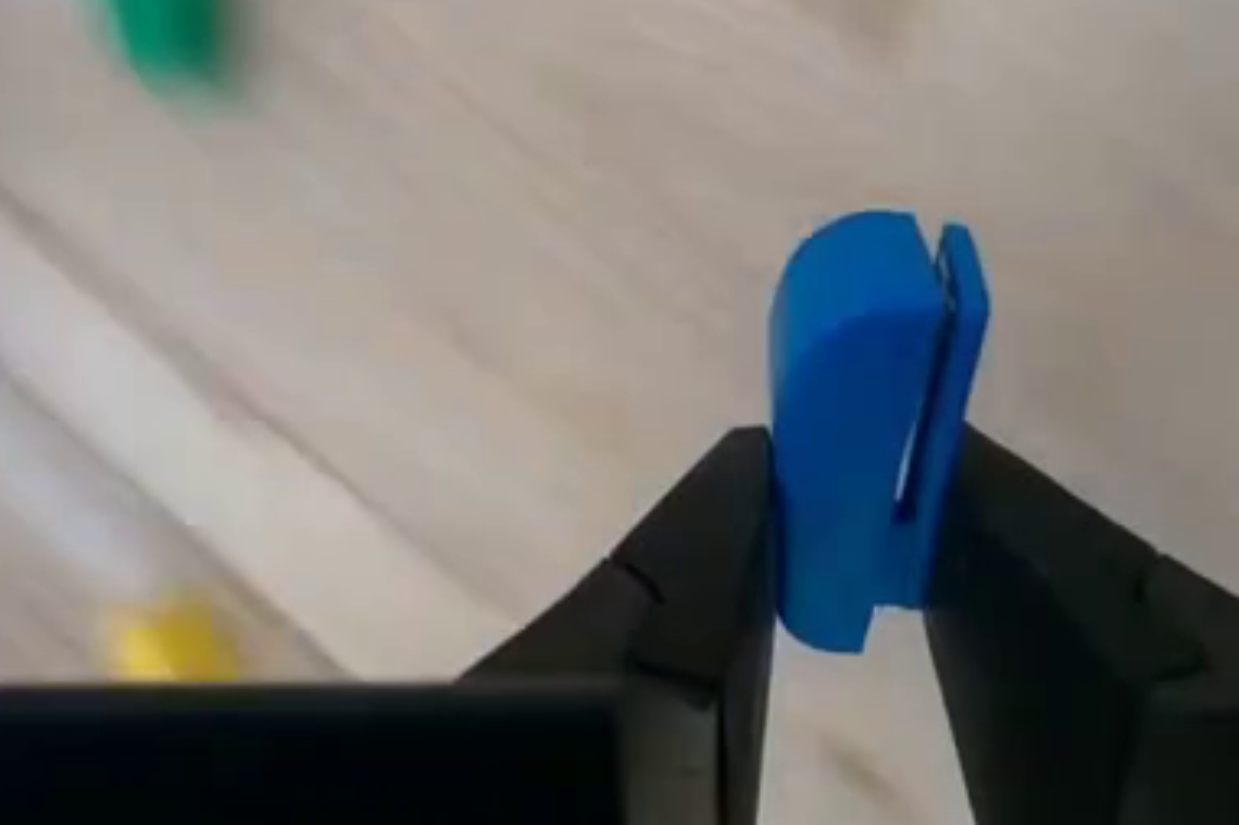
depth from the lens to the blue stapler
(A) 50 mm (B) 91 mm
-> B
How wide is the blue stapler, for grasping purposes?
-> 17 mm
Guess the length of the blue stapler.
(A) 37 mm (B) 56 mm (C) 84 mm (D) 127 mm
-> A
